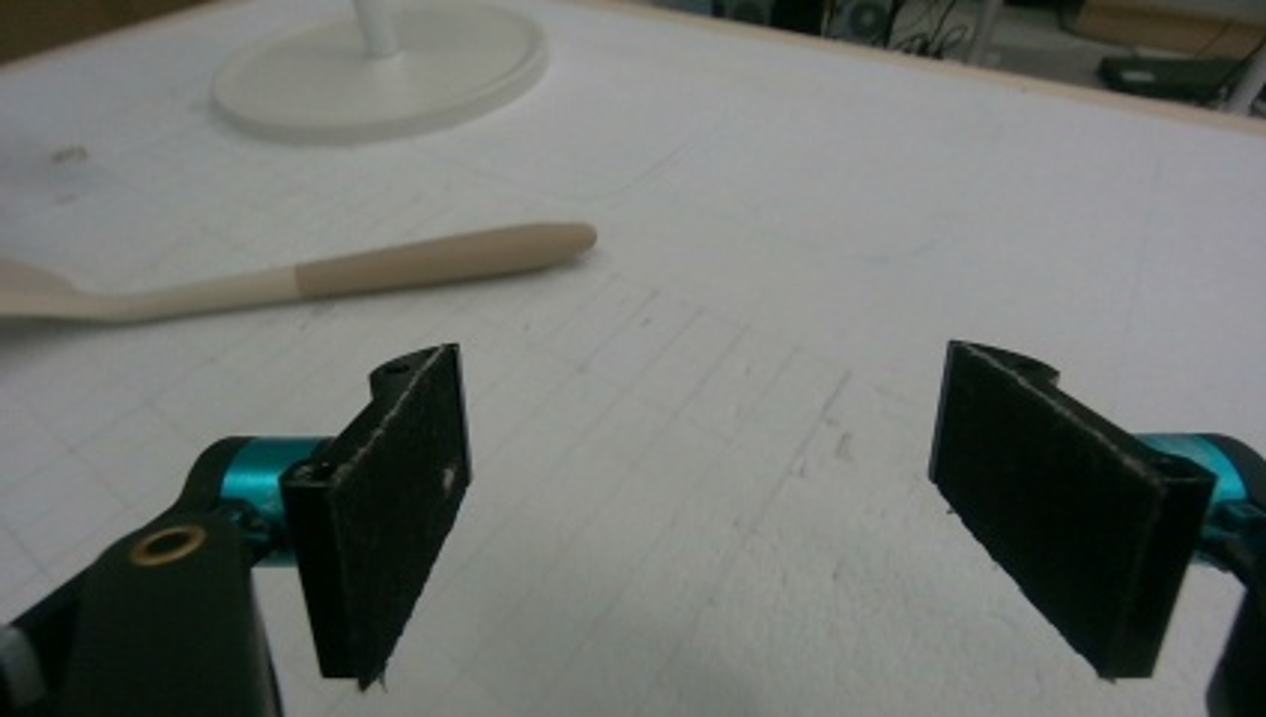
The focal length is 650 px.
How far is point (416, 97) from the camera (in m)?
0.369
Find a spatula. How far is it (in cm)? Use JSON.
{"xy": [524, 246], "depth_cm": 25.5}
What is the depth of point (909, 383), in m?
0.213
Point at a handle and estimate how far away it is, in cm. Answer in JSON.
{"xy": [476, 255], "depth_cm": 25.4}
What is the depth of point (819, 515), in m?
0.180
